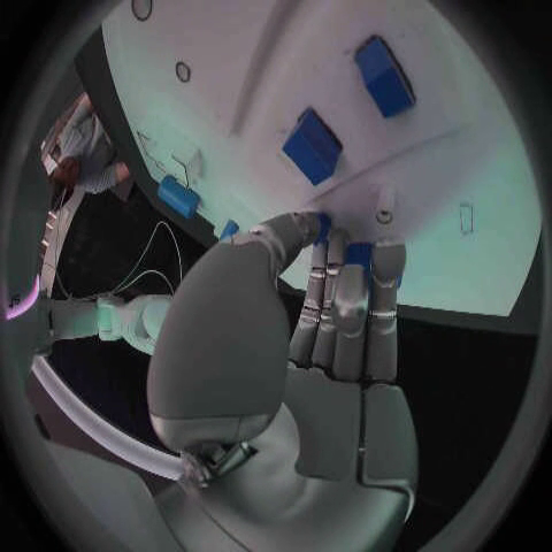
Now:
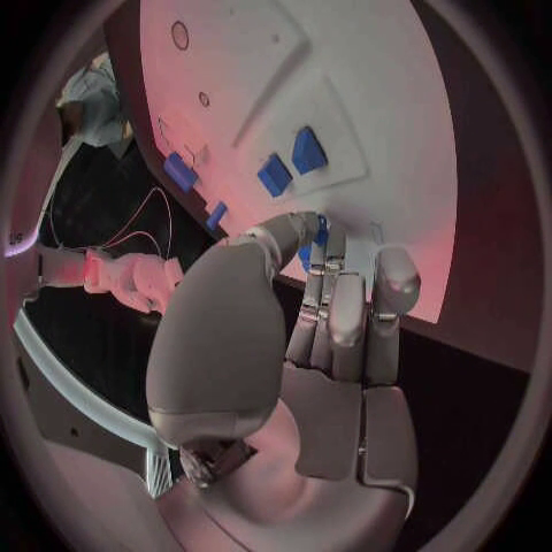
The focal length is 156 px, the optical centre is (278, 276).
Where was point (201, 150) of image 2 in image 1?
[194, 158]
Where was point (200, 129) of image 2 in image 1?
[187, 127]
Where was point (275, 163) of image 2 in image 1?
[313, 124]
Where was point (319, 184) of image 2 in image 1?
[391, 149]
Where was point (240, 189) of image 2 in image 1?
[253, 196]
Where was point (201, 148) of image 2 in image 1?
[194, 156]
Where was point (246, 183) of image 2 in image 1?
[260, 184]
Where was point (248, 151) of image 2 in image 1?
[259, 128]
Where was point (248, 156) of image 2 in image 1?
[260, 138]
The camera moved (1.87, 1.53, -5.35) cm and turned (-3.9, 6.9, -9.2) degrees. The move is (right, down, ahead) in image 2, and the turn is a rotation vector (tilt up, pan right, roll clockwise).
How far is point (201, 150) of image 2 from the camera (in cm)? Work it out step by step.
Match in image 1: (194, 158)
Lens distortion: too large to triangulate
Estimated depth: about 15.3 cm
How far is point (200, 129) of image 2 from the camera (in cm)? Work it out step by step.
Match in image 1: (187, 127)
Lens distortion: too large to triangulate
Estimated depth: about 12.9 cm
